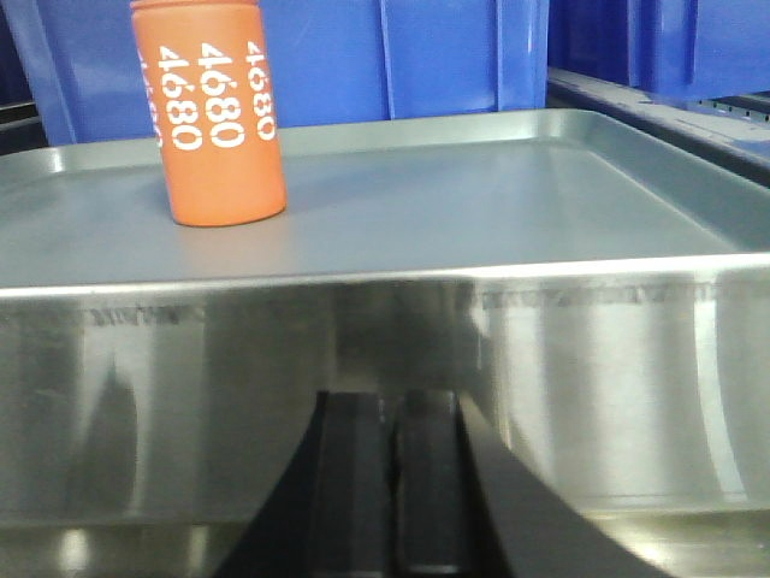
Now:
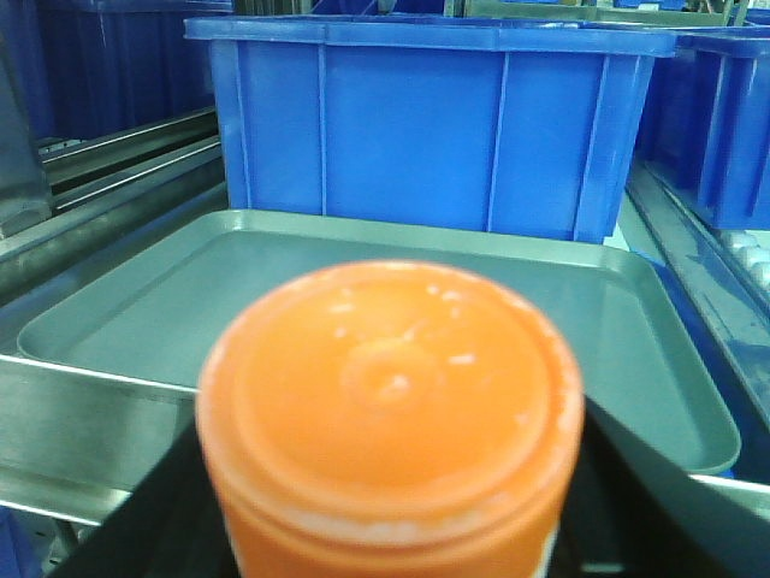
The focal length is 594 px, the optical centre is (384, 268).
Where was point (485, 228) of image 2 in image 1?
[388, 117]
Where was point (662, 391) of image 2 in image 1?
[661, 216]
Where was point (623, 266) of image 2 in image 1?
[566, 129]
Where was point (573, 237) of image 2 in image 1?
[498, 109]
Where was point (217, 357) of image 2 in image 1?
moved
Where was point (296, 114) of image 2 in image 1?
[114, 1]
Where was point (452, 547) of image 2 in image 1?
out of view
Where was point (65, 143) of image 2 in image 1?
out of view
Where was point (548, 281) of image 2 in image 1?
[476, 156]
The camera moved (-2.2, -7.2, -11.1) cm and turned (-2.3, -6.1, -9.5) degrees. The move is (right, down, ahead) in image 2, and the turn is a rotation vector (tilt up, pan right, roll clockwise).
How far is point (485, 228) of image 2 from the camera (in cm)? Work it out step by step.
Same point in image 1: (388, 117)
Lens distortion: small
Without the rotation = (388, 117) rotated by (2.3, 6.1, 9.5) degrees = (479, 98)
Shift in y = 98 - 228 = -130 px
Pixels from centre = 98 - 268 = -170 px
Depth = (focal length * move down - pixels from centre * move ahead) / shift = (594 * (-7.2) - (-170) * (-11.1)) / (-130) = (-4276.8 - 1887) / (-130) = -6163.8 / (-130) = 47.4 cm
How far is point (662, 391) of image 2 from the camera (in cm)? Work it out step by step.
Same point in image 1: (661, 216)
Lens distortion: small
Without the rotation = (661, 216) rotated by (2.3, 6.1, 9.5) degrees = (750, 243)
Shift in y = 243 - 391 = -148 px
Pixels from centre = 243 - 268 = -25 px
Depth = (focal length * move down - pixels from centre * move ahead) / shift = (594 * (-7.2) - (-25) * (-11.1)) / (-148) = (-4276.8 - 277.5) / (-148) = -4554.3 / (-148) = 30.8 cm
